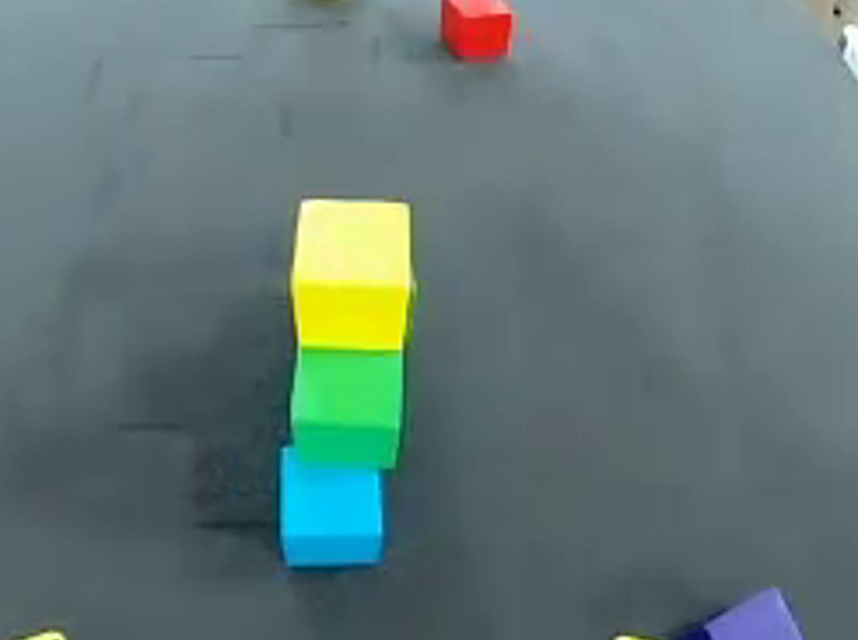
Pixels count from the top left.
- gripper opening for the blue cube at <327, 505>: 0.029 meters
